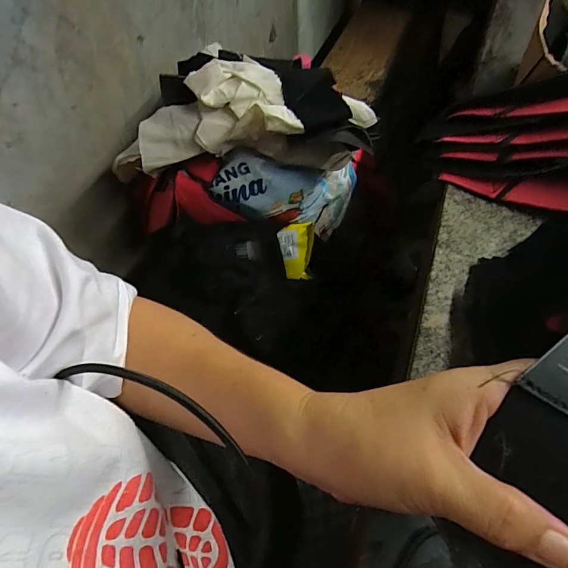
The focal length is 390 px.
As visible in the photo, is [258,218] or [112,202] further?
[112,202]

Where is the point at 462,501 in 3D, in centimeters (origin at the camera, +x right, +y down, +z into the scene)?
(6.7, 8.2, 14.8)

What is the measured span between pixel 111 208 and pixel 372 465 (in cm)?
62.6

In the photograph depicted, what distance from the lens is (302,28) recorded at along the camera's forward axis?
108.0cm

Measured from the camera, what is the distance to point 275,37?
919 mm

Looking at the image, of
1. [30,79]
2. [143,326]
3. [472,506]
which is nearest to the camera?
[472,506]

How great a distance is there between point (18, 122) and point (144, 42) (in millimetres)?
235

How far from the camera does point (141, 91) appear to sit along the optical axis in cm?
62.2

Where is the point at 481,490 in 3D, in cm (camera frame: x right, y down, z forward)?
(7.5, 7.8, 14.9)

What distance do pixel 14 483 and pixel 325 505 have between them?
0.860ft

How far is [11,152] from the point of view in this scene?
0.481 meters

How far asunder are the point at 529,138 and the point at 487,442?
310mm

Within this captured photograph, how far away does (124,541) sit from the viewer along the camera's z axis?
0.708 feet

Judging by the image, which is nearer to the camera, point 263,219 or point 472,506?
point 472,506

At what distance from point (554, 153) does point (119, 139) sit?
0.556m

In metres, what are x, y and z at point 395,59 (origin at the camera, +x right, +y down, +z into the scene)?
(0.285, -0.573, 1.005)

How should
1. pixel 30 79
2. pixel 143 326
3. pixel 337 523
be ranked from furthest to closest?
pixel 30 79 > pixel 337 523 > pixel 143 326

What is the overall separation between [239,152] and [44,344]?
388 mm

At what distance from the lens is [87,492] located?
199 mm

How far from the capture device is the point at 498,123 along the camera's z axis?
381 millimetres

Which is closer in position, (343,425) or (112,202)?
(343,425)

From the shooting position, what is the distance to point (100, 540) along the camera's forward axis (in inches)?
8.05

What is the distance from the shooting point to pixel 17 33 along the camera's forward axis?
441 millimetres
